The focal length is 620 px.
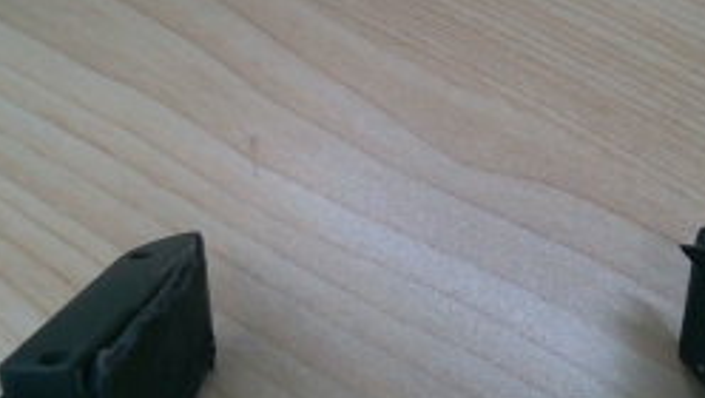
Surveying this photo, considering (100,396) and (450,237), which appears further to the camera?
(450,237)

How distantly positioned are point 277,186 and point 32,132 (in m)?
0.052

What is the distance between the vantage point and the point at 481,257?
0.357 ft

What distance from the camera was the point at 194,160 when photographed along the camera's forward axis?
124mm

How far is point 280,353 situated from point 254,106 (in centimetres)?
5.3

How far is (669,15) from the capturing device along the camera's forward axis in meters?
0.137

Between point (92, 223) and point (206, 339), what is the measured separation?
0.040 metres

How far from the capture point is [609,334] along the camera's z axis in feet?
0.328

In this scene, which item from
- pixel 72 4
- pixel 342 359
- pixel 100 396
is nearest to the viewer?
pixel 100 396

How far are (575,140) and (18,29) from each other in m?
0.125

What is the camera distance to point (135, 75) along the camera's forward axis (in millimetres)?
136

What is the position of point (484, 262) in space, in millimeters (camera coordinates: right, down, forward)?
(24, 11, 108)

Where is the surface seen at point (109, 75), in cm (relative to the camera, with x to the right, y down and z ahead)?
(-5.1, -2.6, 13.7)

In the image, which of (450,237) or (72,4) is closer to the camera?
(450,237)

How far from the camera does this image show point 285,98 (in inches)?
5.15

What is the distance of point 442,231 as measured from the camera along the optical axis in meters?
0.112

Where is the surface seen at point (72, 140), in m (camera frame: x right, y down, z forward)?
(-0.056, -0.012, 0.128)

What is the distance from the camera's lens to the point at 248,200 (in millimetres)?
118

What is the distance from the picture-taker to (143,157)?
12.5 centimetres

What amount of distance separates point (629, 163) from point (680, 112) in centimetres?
1.8

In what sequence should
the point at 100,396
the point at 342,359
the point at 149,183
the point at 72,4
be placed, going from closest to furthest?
1. the point at 100,396
2. the point at 342,359
3. the point at 149,183
4. the point at 72,4
